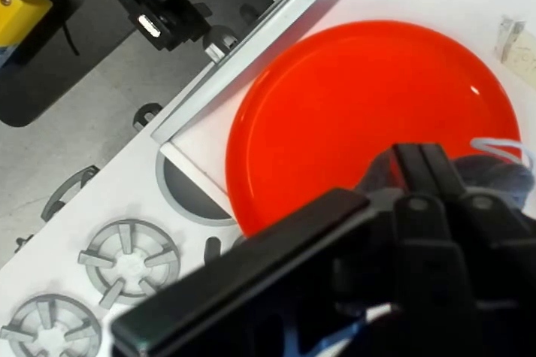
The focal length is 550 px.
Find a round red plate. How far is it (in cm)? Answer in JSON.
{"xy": [377, 86], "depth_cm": 34.0}
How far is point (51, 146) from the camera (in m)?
1.204
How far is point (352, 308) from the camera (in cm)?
12.2
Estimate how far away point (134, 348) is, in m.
0.082
